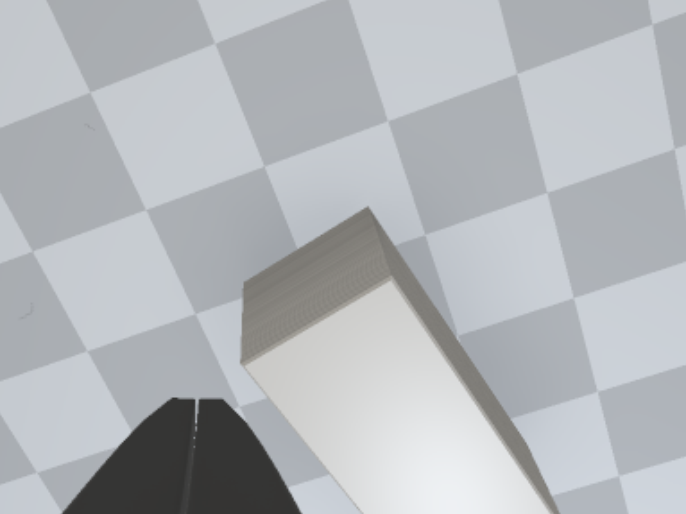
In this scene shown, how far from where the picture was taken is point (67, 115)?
0.800 feet

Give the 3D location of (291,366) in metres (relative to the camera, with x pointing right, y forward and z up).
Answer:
(-0.014, 0.227, -0.030)

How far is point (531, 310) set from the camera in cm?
28.7

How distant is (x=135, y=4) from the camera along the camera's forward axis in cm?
23.3

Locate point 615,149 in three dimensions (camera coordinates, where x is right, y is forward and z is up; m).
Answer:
(0.085, 0.265, 0.034)

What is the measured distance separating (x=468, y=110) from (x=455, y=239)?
4.3cm

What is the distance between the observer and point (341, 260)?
24.3 centimetres

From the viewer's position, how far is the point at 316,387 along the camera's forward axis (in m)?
0.230

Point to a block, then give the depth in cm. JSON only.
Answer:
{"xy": [396, 407], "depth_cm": 23.6}

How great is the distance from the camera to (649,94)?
0.850 ft

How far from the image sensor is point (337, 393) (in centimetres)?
23.2

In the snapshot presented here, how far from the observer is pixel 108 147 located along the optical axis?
9.81 inches
